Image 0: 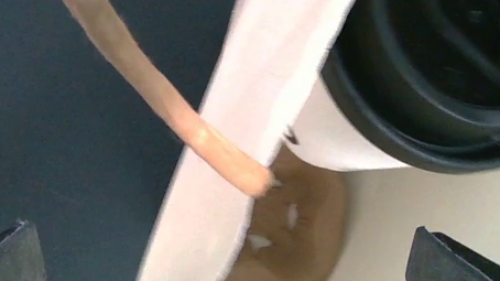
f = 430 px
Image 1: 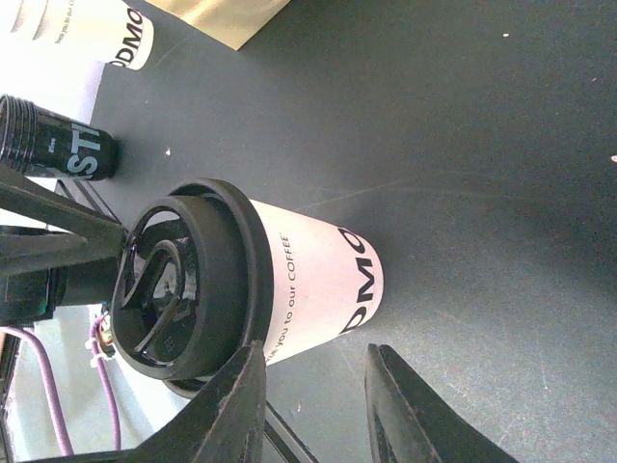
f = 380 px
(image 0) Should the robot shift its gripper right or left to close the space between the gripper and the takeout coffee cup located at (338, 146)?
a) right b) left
a
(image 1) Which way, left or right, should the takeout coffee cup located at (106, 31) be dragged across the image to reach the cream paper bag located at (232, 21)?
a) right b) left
a
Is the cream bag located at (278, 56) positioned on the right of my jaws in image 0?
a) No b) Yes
b
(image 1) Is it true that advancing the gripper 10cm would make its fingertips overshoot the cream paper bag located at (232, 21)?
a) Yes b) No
b
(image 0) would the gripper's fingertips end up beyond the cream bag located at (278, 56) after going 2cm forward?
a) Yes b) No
b
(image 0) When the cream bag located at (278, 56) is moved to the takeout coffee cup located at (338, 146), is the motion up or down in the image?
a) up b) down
b
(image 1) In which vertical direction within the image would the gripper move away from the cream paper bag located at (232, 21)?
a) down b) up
a
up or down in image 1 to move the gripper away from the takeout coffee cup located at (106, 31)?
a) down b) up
a
